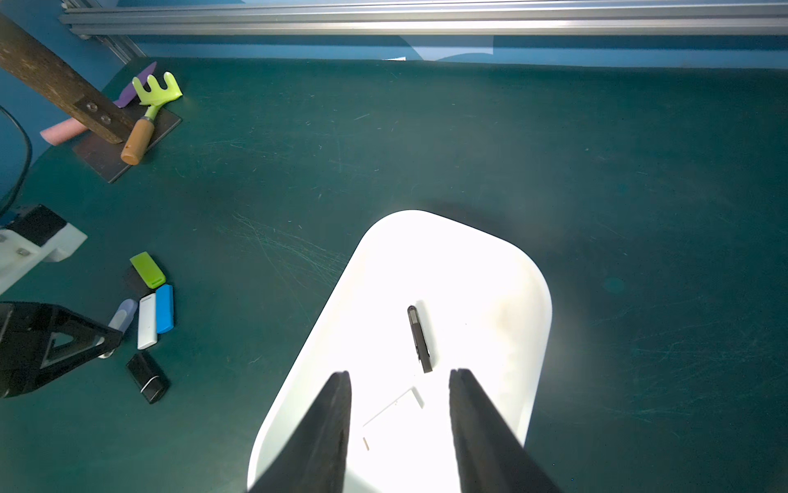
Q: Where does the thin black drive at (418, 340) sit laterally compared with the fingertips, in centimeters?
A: 2.4 centimeters right.
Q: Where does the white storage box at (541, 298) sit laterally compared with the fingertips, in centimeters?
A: 11.4 centimeters right.
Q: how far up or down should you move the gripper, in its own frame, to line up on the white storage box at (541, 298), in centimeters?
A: It's 4.8 centimeters down.
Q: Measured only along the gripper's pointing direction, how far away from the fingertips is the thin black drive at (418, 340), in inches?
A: 5.3 inches from the fingertips.
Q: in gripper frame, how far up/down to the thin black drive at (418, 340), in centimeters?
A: Move the gripper 11.4 centimeters down.
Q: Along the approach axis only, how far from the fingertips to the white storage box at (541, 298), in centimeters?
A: 11.0 centimeters.
